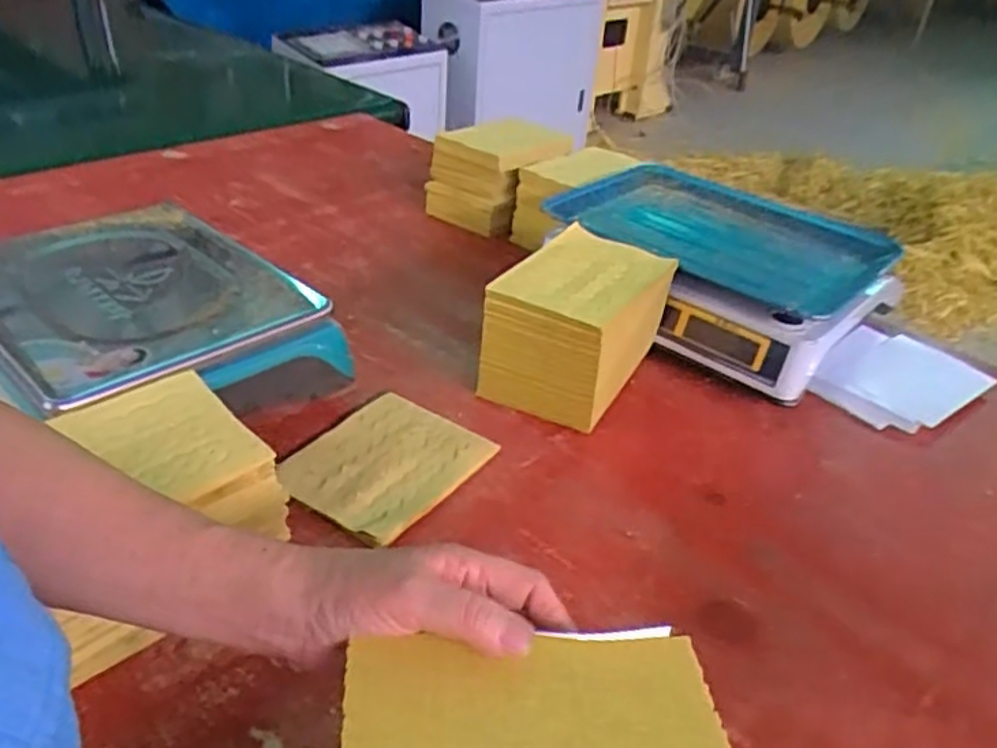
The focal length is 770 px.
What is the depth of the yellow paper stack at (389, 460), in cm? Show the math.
Endpoints: (278, 477), (500, 448)
Actual size ≈ 18.4 cm
Size in pixels = √((500 - 278)² + (477 - 448)²) = 224 px
Distance from the camera = focal length · actual size / size in pixels = 770 · 18.4 / 224 = 63.2 cm
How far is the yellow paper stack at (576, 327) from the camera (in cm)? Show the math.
Endpoints: (596, 236), (534, 416)
Actual size ≈ 18.3 cm
Size in pixels = √((596 - 534)² + (416 - 236)²) = 190 px
Distance from the camera = focal length · actual size / size in pixels = 770 · 18.3 / 190 = 74.2 cm
